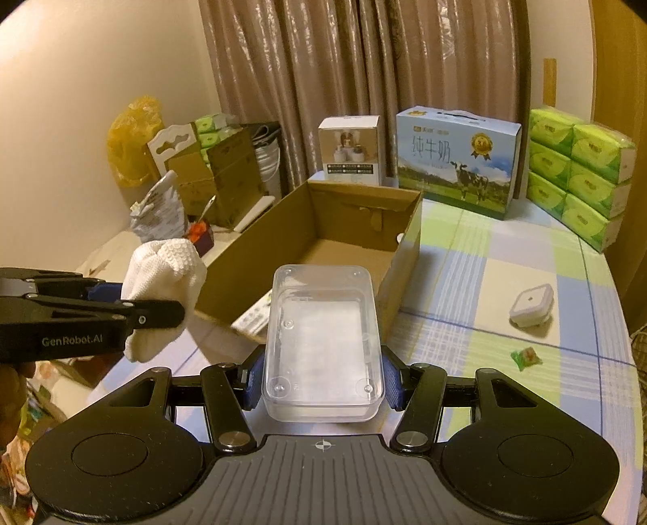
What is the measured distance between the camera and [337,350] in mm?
130

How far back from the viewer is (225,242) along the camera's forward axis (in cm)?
117.9

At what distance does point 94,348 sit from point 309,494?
0.129m

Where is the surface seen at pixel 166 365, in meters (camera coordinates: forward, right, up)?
(0.409, -0.237, -0.132)

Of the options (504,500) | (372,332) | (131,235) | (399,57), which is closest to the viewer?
(504,500)

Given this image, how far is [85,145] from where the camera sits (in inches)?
42.78

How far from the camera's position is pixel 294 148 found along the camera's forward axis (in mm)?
1661

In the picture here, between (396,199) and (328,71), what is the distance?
1.326m

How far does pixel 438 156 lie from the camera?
0.592 metres

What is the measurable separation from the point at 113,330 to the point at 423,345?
364 mm

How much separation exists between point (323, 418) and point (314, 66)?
170.8 cm

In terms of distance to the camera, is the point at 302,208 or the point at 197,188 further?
the point at 197,188

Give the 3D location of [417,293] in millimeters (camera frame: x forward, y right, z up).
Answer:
(463, 151, -23)

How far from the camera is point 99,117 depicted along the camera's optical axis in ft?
3.600

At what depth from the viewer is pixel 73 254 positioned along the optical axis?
1.210 meters

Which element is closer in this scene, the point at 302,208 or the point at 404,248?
the point at 404,248

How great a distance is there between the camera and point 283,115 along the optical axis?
1555 mm
